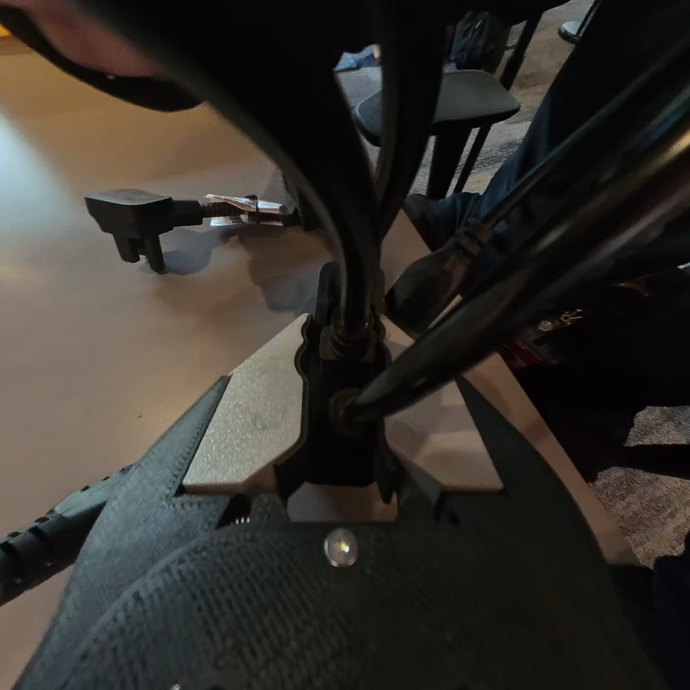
The distance separating the smooth brown table at (x=93, y=354) and the point at (x=130, y=83) is roughly 0.135 m.
The distance between the lens and the smooth brown table at (x=93, y=354) is 0.163 m.
Along the camera's viewing axis, the ribbed connector at (x=145, y=214) is 0.158 m out.
